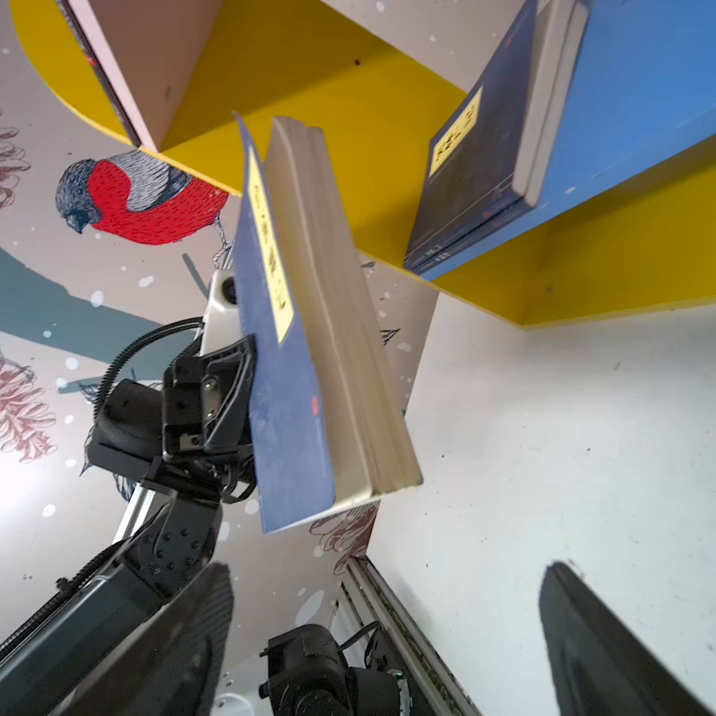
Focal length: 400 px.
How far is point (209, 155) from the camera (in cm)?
35.6
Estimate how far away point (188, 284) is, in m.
0.702
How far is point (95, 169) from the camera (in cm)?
67.4
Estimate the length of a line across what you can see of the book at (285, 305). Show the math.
True size ~ 18.9 cm
Opposite edges: (245, 164), (344, 509)
Size in pixels = sqrt((344 - 245)**2 + (509 - 164)**2) = 359 px
